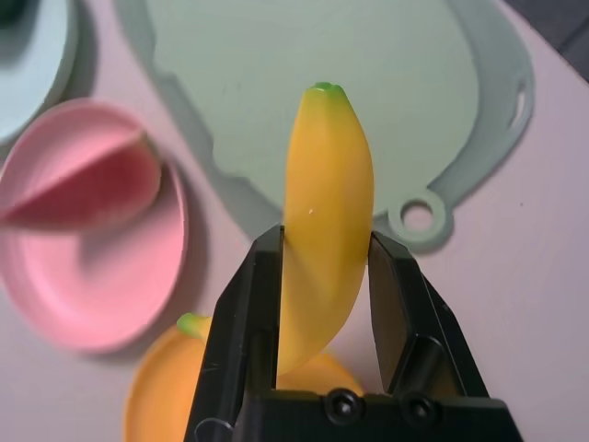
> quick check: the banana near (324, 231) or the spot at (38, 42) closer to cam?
Between the spot at (38, 42) and the banana near (324, 231), the nearer to the camera turns out to be the banana near (324, 231).
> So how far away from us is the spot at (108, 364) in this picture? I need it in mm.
The distance from the camera to the spot at (108, 364) is 317 millimeters.
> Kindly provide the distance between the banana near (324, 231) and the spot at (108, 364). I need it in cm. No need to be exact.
Measured in 3D, the distance from the banana near (324, 231) to the spot at (108, 364) is 29 centimeters.
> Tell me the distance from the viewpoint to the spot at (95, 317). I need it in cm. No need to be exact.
Along the camera's viewing axis, the spot at (95, 317) is 31 centimeters out.
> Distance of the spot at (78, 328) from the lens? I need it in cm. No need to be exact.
The range from the camera to the spot at (78, 328) is 31 centimeters.
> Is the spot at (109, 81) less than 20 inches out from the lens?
yes
